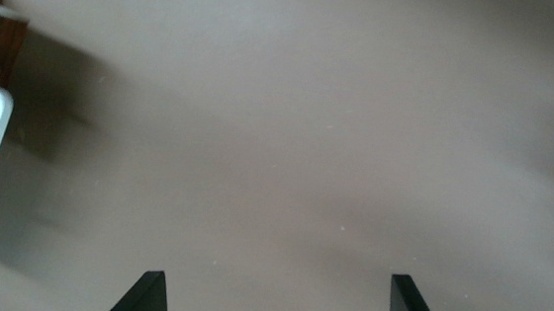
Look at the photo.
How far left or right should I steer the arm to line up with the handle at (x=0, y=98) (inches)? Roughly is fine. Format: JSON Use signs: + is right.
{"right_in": -13}

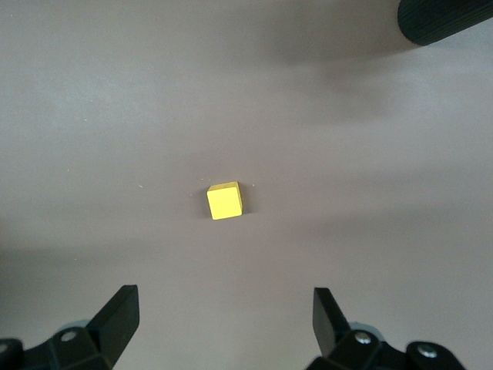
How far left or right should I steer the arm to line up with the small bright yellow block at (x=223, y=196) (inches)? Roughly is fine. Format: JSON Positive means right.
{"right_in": -1}

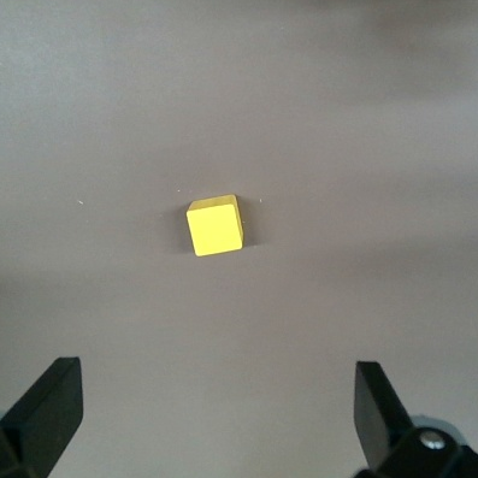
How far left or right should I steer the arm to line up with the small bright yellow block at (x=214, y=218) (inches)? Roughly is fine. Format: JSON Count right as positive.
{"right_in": -1}

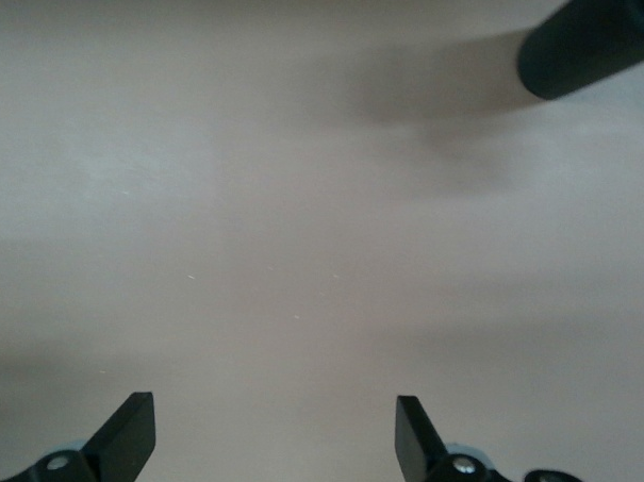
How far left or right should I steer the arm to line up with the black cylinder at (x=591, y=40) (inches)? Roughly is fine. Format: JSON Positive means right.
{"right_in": 11}

